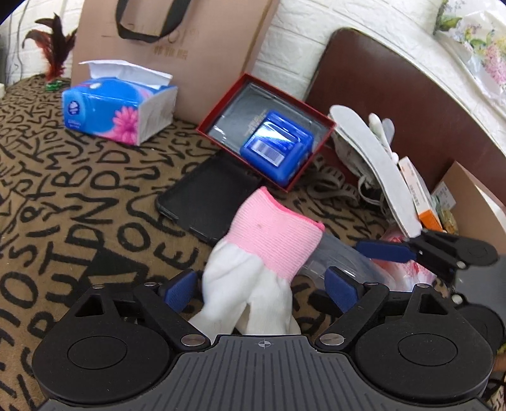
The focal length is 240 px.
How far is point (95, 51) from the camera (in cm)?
23.4
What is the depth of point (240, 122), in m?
0.279
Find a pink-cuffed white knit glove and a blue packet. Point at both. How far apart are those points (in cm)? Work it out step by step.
Pink-cuffed white knit glove: pixel (252, 267), depth ≈ 14.7 cm
Blue packet: pixel (278, 147), depth ≈ 21.6 cm
Offset in the image plane ≈ 9.9 cm
Depth offset = 21.6 - 14.7 = 6.9 cm
Straight-line distance = sqrt(offset in the image plane^2 + depth offset^2) = sqrt(9.9^2 + 6.9^2) = 12.1 cm
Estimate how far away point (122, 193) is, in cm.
18.8
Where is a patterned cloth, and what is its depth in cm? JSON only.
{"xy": [79, 218], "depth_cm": 15.2}
